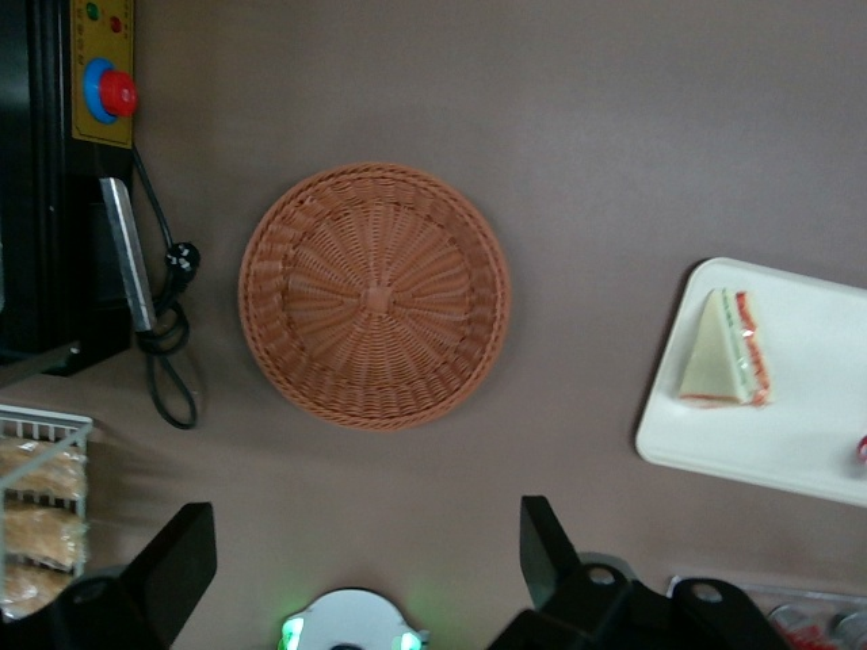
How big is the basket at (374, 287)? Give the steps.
True span ≈ 29.0 cm
Opposite edges: (240, 296), (510, 296)
Apparent span = 510 − 240 = 270 px
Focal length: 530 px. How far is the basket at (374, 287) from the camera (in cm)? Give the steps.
Distance = focal length × true span / apparent span = 530 × 29.0 / 270 = 56.9 cm
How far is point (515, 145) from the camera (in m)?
0.58
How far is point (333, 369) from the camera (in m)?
0.62
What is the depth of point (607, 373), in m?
0.65
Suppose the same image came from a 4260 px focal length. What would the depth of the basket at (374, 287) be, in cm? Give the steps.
Distance = focal length × true span / apparent span = 4260 × 29.0 / 270 = 457.6 cm
